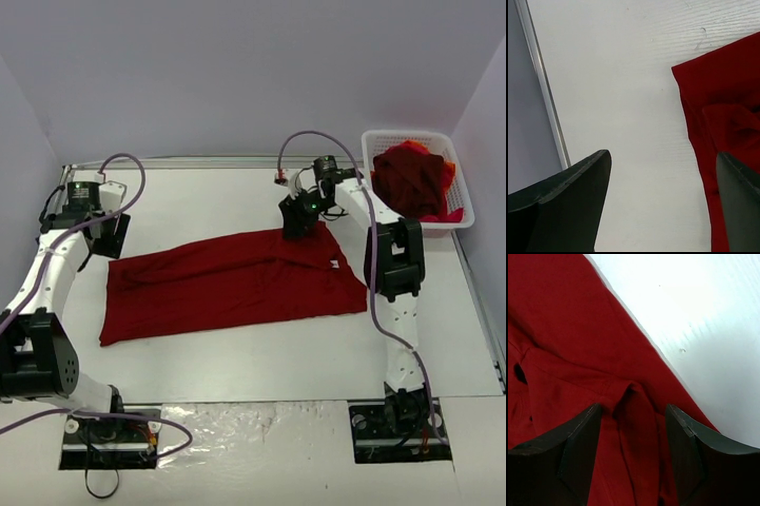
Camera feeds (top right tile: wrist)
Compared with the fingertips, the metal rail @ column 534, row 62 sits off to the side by 17 cm to the left.
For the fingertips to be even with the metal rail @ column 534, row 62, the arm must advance 19 cm.
